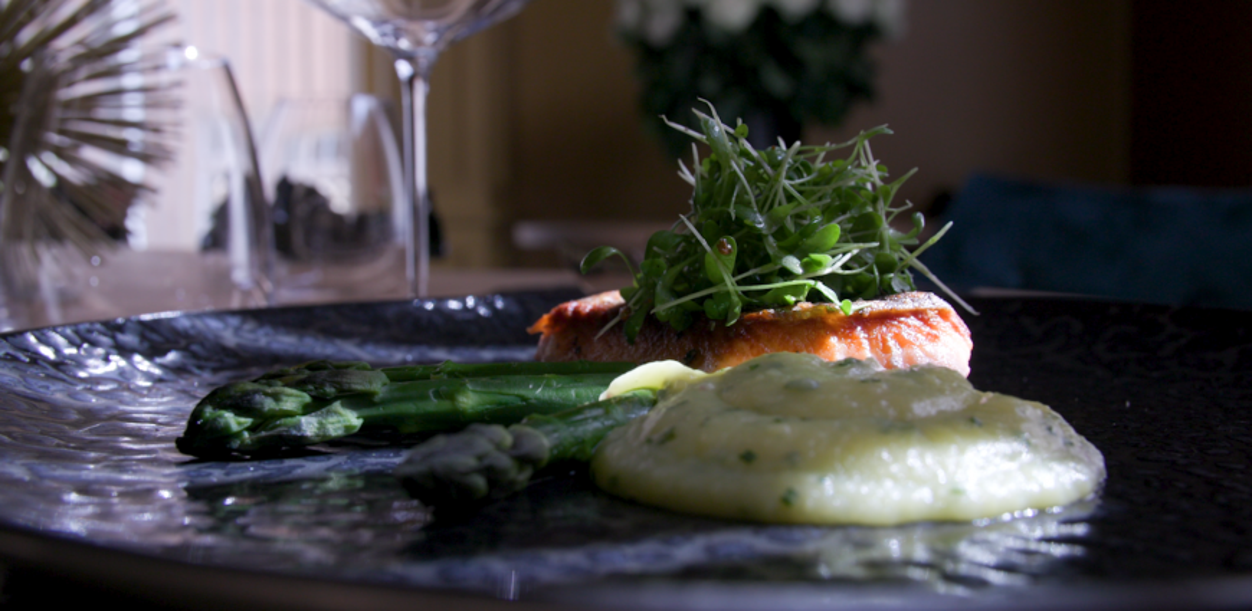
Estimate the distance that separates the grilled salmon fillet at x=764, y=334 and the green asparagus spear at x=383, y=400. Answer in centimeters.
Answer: approximately 10.0 cm
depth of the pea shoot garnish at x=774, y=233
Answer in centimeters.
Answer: approximately 41.2 cm
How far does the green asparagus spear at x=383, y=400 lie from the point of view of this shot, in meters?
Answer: approximately 0.358 m
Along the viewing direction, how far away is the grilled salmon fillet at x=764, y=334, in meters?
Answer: approximately 0.402 m
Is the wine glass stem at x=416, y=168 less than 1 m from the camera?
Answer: yep
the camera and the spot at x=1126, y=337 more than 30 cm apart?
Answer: yep
